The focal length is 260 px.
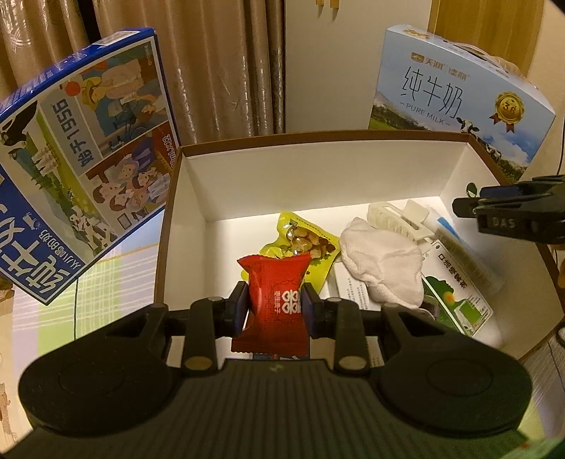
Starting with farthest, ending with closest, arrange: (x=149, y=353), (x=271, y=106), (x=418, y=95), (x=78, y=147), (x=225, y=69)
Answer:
(x=271, y=106)
(x=225, y=69)
(x=418, y=95)
(x=78, y=147)
(x=149, y=353)

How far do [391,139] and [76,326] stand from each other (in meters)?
0.421

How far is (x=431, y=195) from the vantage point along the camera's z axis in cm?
33.9

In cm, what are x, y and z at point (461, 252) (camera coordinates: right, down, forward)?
(21.7, 3.3, 25.2)

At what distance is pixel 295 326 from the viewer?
0.137 metres

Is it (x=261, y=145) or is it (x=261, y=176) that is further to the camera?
(x=261, y=176)

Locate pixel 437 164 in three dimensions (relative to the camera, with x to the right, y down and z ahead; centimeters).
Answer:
(20.6, -7.6, 28.6)

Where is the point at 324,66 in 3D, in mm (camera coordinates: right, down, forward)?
(159, -524, 755)

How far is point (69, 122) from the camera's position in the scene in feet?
0.562

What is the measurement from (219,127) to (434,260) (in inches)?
51.26

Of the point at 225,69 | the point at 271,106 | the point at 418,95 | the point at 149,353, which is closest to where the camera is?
the point at 149,353

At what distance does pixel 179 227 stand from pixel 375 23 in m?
0.595

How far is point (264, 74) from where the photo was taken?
40.39 inches

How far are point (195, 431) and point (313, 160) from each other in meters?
0.256

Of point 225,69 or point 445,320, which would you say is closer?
point 445,320

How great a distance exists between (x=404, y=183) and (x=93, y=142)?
0.362 metres

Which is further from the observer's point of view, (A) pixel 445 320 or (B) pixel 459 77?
(B) pixel 459 77

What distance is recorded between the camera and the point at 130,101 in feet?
0.695

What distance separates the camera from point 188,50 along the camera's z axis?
91.3 cm

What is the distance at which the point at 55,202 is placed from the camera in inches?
7.86

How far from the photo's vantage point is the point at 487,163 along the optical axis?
231mm

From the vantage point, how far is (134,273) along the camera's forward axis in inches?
11.02

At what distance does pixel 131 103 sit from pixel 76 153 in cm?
7.3
